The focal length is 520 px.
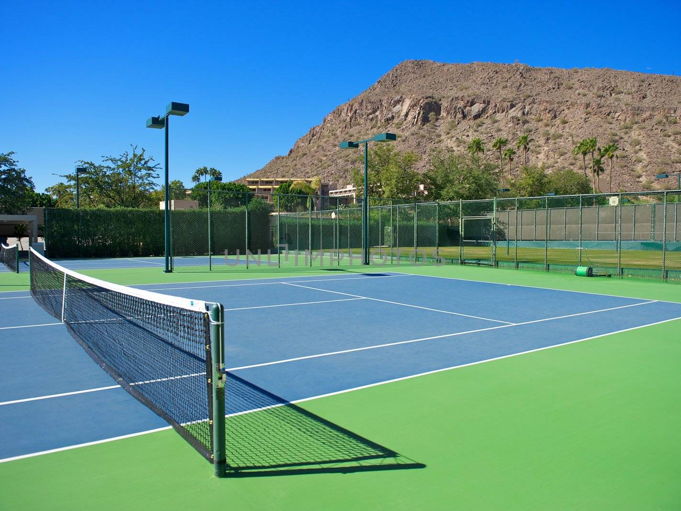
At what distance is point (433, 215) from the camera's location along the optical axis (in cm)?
3490

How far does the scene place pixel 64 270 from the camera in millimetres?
8997

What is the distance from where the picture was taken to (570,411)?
4.76m

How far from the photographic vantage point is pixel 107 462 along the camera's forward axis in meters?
3.64

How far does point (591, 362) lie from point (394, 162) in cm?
4382

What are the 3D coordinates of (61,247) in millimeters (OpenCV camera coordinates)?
(-14569, -402, 27050)

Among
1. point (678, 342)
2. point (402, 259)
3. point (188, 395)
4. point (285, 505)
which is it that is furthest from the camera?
point (402, 259)

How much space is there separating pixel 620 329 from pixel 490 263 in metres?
14.1

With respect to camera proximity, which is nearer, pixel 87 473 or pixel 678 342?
pixel 87 473

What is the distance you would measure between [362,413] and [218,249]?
2726 centimetres

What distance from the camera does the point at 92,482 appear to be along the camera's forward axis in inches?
131

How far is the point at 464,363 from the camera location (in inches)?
250

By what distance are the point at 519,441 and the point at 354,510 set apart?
1670 millimetres

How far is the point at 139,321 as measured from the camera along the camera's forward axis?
26.3 feet

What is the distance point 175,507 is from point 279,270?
17.1 meters

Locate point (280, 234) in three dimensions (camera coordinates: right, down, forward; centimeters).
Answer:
(-366, -126, 3167)

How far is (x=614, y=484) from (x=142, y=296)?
398cm

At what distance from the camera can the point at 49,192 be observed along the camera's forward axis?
77.5m

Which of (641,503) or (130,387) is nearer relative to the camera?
(641,503)

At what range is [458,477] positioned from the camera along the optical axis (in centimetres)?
349

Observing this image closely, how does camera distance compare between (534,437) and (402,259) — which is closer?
(534,437)

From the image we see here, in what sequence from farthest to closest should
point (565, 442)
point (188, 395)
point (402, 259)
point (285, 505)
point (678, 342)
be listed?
point (402, 259) > point (678, 342) > point (188, 395) > point (565, 442) > point (285, 505)

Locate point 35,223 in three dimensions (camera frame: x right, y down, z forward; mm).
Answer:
(-17190, -1811, 29138)
